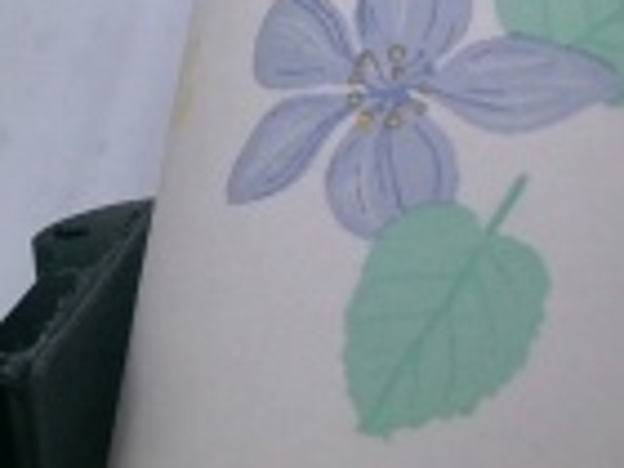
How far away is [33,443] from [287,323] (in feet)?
0.07

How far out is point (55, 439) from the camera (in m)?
0.07

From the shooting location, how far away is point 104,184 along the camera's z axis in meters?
0.30

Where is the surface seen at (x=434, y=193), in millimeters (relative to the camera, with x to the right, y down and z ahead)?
(7, -2, 58)

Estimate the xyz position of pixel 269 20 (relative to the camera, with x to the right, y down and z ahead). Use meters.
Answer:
(-0.003, -0.015, 0.069)

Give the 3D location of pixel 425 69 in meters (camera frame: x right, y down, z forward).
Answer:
(0.007, -0.011, 0.062)

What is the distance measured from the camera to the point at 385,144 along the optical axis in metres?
0.06

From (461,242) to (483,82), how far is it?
11 mm

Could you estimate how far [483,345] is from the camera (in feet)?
0.18

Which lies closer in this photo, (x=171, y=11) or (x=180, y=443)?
(x=180, y=443)

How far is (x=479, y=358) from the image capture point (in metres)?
0.05

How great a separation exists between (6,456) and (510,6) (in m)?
0.04

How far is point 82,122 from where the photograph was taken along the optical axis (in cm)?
31.4

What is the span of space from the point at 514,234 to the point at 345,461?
0.02 metres

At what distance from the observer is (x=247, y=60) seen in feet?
0.22

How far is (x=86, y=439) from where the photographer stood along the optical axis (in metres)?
0.07

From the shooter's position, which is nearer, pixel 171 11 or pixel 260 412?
pixel 260 412

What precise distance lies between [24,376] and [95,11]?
29.7 centimetres

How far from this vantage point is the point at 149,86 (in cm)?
32.2
